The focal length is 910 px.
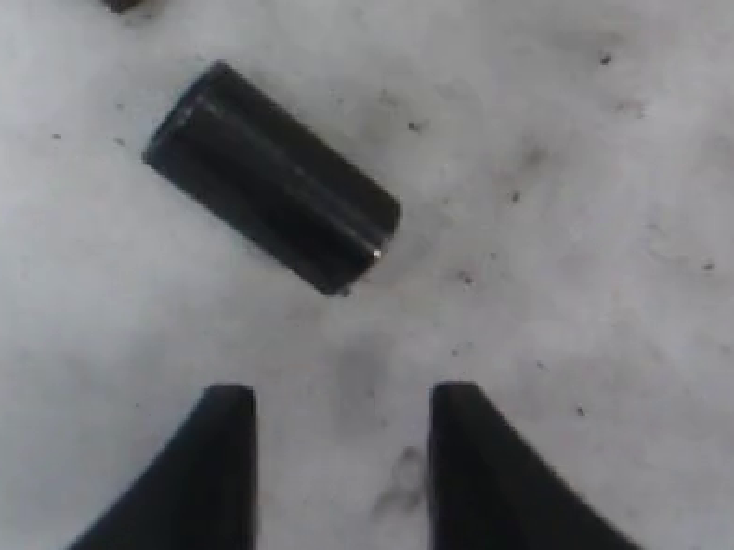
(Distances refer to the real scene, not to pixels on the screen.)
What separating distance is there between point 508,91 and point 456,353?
4.4 cm

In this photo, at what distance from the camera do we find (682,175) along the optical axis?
0.137 metres

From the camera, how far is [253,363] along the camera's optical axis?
0.489 feet

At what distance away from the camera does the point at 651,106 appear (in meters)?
0.132

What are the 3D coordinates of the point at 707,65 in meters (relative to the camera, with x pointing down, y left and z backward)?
(-0.030, -0.048, -0.130)

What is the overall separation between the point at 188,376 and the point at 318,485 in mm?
31

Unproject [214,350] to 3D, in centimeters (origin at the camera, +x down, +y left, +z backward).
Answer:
(1.2, 2.5, -14.8)

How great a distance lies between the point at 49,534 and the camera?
16.3 centimetres

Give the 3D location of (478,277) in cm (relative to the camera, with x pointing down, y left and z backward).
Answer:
(0.0, -1.7, -14.4)

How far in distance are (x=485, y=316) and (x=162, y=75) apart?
6.3 centimetres

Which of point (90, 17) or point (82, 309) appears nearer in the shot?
point (90, 17)

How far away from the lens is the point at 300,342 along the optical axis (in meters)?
0.148

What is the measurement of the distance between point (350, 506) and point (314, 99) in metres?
0.074

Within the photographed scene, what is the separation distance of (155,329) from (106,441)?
0.076ft

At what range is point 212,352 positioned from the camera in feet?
0.484

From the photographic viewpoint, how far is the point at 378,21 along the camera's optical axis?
0.125m

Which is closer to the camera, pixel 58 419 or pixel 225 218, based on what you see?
pixel 225 218

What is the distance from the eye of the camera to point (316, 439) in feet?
0.514

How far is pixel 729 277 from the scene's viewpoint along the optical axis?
0.478 feet

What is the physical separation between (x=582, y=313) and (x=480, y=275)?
0.059 feet
